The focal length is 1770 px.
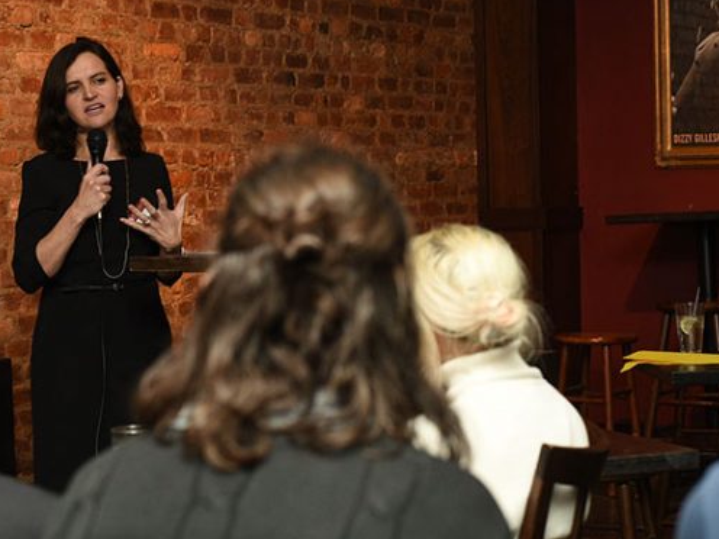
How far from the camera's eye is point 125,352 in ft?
15.1

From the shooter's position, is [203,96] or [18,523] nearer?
[18,523]

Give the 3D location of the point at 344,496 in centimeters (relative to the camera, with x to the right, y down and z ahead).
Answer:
(-1, 18, 138)

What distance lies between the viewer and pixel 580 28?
8.81 metres

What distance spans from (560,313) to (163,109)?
2.71m

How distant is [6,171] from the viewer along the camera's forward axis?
6043mm

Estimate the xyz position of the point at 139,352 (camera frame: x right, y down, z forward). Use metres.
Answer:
(-0.57, 0.22, 4.62)

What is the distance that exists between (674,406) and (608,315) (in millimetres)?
890

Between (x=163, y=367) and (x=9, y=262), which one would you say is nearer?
(x=163, y=367)

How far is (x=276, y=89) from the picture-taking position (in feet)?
24.2

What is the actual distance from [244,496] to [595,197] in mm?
7610

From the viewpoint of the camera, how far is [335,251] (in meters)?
1.41

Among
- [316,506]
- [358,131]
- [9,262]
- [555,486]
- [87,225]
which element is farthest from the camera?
[358,131]

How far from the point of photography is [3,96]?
6.03 meters

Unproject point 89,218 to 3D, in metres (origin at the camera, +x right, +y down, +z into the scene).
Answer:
(-0.69, -0.13, 4.55)

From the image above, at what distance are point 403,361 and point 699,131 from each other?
732cm

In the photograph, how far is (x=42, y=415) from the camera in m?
4.65

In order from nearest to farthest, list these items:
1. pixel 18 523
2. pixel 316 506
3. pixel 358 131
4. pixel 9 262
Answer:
pixel 316 506 → pixel 18 523 → pixel 9 262 → pixel 358 131

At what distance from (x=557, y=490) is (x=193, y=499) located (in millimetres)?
1530

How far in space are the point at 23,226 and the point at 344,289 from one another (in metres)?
3.40

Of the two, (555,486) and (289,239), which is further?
(555,486)

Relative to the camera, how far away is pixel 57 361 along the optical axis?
15.1 ft

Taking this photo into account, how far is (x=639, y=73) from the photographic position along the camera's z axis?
8.70 m
